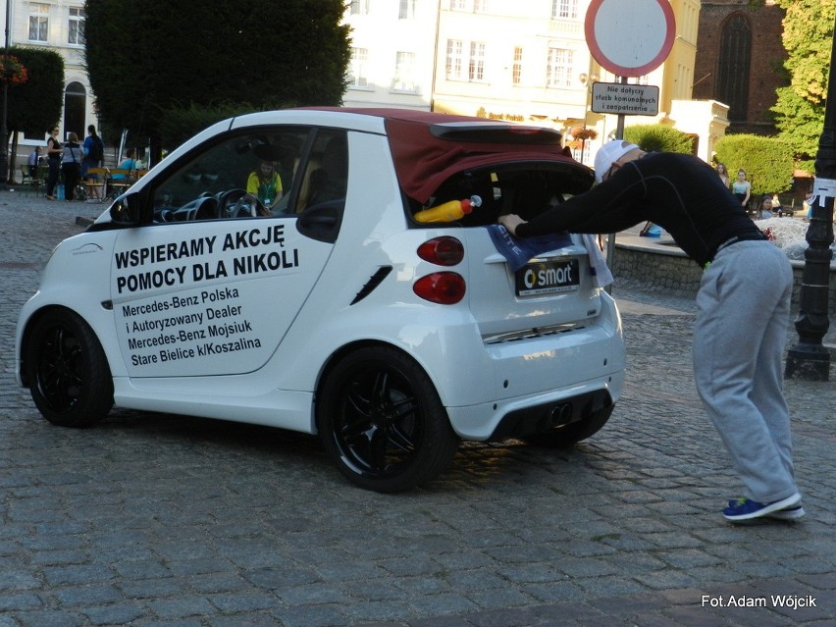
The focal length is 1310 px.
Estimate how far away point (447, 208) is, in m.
5.809
